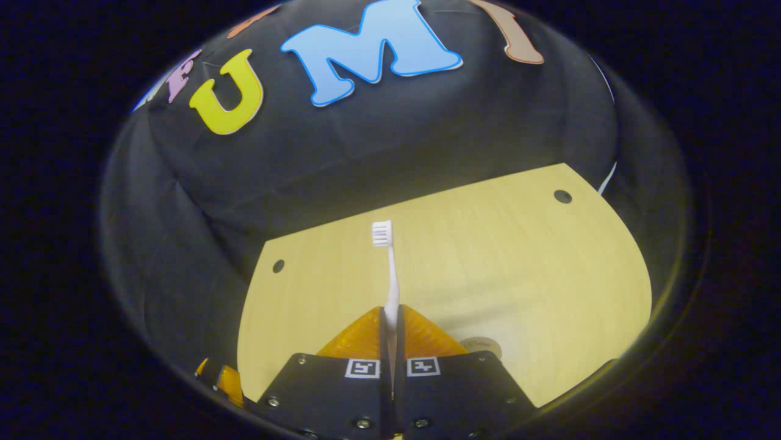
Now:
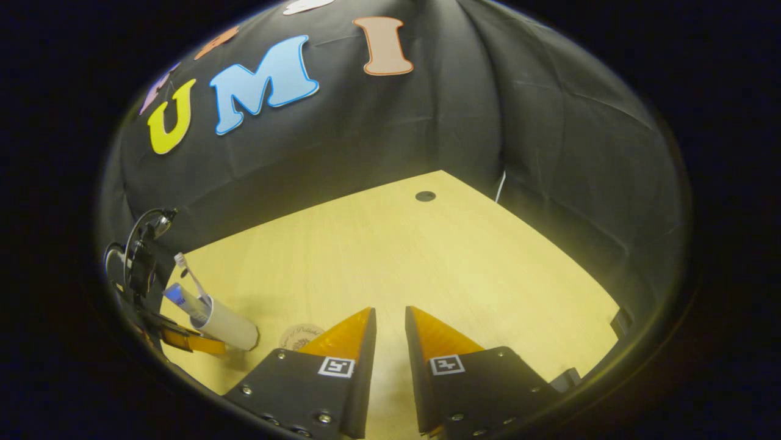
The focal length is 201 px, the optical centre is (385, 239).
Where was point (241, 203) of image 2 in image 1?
[358, 185]
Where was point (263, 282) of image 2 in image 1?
[415, 286]
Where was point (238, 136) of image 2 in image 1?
[349, 109]
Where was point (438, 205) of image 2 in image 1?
[576, 208]
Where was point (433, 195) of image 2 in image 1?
[569, 197]
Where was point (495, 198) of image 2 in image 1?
[598, 195]
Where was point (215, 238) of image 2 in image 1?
[318, 221]
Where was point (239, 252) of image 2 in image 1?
[363, 243]
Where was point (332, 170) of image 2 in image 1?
[471, 156]
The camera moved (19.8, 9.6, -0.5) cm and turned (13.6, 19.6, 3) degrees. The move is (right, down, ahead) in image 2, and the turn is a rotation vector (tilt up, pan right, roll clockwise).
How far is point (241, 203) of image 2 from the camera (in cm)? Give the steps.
Same point in image 1: (358, 185)
Lens distortion: too large to triangulate
Depth by eye ≈ 52.2 cm
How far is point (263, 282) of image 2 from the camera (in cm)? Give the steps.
Same point in image 1: (415, 286)
Lens distortion: too large to triangulate
Depth by eye ≈ 36.2 cm
